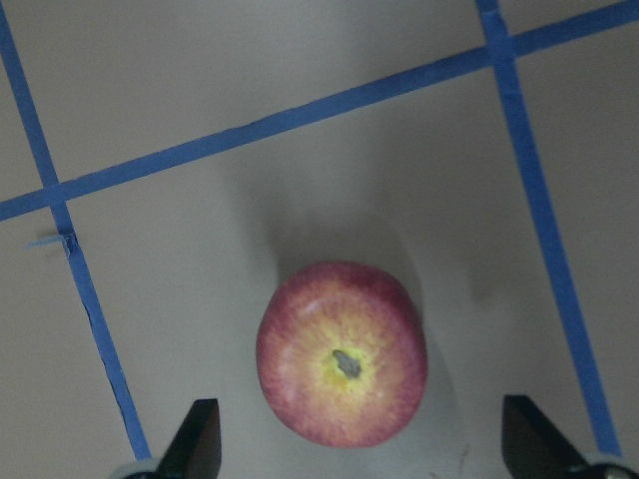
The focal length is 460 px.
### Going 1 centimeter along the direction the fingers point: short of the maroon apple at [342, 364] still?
Yep

